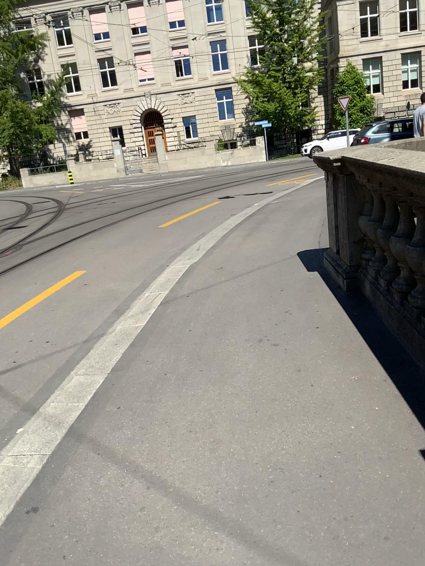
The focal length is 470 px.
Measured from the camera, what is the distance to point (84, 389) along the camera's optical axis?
9.29 feet

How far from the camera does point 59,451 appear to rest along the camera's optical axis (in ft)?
7.50

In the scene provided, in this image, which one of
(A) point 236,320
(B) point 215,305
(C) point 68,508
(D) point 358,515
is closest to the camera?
(D) point 358,515

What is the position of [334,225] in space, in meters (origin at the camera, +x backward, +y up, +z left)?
(-3.87, 0.46, -0.99)

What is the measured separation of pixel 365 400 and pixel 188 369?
1.07m

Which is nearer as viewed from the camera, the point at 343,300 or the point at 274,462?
the point at 274,462

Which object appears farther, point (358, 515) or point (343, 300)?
point (343, 300)

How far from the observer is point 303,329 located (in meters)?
3.23

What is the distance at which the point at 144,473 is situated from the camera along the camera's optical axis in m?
2.04

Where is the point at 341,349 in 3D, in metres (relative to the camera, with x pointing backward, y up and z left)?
(-2.89, -0.42, -0.78)

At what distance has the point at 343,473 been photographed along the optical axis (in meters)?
1.86

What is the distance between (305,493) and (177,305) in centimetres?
236

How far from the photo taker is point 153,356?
10.3ft

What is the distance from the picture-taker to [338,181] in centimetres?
360

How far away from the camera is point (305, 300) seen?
3.74m

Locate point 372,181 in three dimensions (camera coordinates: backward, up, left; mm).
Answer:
(-2934, 623, -986)

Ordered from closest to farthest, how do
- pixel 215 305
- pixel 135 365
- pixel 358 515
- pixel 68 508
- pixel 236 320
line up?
pixel 358 515, pixel 68 508, pixel 135 365, pixel 236 320, pixel 215 305

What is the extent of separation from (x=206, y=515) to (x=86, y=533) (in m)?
0.45

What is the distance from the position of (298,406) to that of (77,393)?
1309mm

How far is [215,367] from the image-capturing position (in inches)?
113

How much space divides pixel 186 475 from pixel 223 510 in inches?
10.7

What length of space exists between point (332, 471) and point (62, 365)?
2250 millimetres

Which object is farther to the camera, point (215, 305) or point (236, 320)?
point (215, 305)
